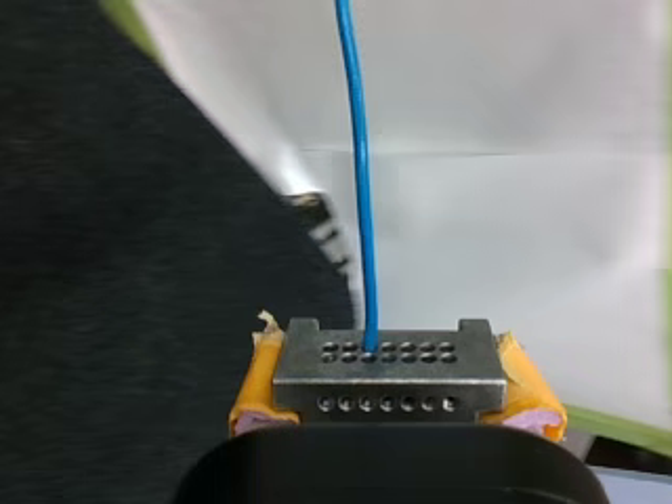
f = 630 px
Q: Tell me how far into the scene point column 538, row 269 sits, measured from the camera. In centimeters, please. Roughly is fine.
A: 37 centimeters
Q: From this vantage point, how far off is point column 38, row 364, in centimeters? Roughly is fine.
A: 41 centimeters
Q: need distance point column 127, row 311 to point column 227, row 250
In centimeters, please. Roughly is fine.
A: 9 centimeters
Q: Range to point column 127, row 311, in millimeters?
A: 439 millimeters
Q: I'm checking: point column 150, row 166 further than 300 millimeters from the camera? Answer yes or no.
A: yes
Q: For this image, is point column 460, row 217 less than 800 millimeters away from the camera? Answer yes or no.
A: yes
